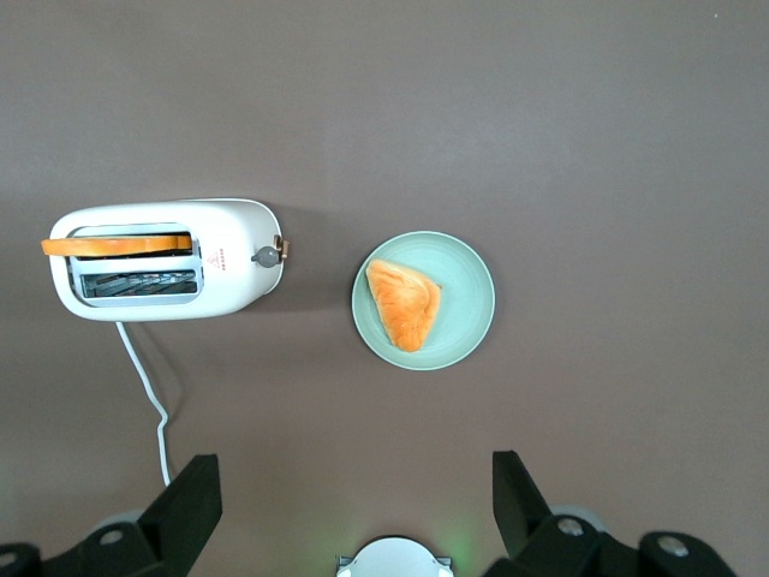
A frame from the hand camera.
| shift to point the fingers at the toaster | 23 cm to the left and 4 cm up |
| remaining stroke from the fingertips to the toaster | 36 cm |
